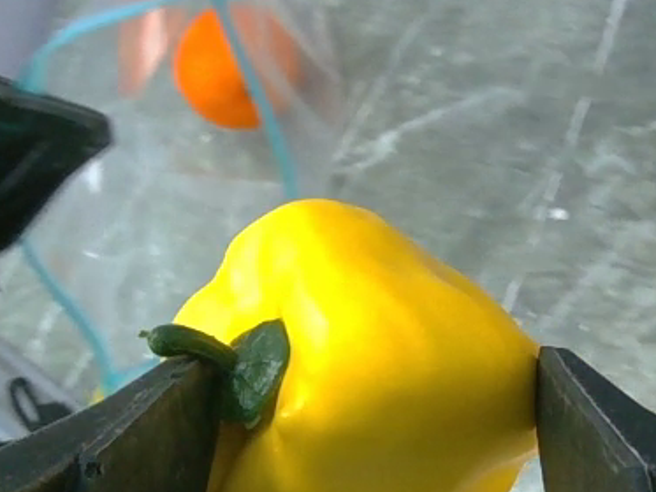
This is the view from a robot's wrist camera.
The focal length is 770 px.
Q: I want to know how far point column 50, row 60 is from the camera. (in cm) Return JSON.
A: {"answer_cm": 70.1}
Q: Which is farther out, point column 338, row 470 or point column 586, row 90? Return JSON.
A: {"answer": "point column 586, row 90"}
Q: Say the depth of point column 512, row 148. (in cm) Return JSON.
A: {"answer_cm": 41.1}
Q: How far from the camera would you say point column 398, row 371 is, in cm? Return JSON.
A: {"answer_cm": 12.5}
